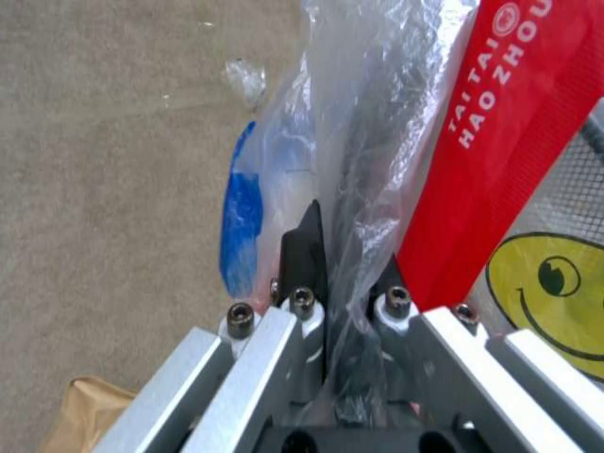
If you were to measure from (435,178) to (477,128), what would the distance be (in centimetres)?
1.7

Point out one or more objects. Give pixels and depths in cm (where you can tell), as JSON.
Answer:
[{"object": "floor", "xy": [106, 157], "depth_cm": 55.2}, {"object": "trash bin", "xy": [358, 157]}]

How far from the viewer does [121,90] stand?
24.24 inches

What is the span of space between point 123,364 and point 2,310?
16.5 centimetres

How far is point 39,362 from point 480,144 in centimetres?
54.3

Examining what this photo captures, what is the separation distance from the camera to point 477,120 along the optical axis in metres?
0.082

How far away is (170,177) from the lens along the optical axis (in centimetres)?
58.7

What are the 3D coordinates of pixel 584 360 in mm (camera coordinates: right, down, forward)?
(158, 58, 171)

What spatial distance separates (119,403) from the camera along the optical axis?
371 millimetres

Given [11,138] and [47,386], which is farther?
[11,138]

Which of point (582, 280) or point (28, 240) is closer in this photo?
point (582, 280)

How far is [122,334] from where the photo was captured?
45.9cm

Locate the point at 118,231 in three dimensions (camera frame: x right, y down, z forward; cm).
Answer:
(-31.0, 1.0, 51.2)

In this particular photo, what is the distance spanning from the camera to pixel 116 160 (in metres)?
0.558

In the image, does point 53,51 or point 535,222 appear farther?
point 53,51

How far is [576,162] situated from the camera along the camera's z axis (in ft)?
0.537

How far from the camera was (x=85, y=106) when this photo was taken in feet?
1.880

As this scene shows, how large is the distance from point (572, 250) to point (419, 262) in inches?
5.00
